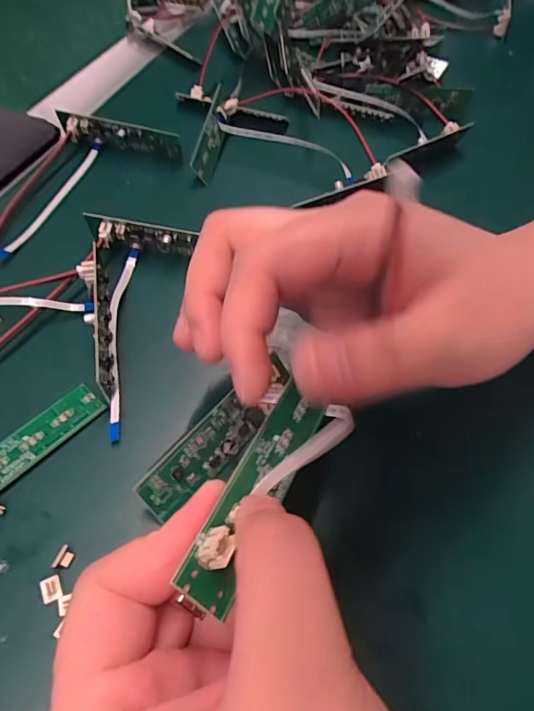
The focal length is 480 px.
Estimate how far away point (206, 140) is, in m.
0.32
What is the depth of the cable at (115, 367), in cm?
22.9
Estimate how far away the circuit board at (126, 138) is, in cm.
31.1
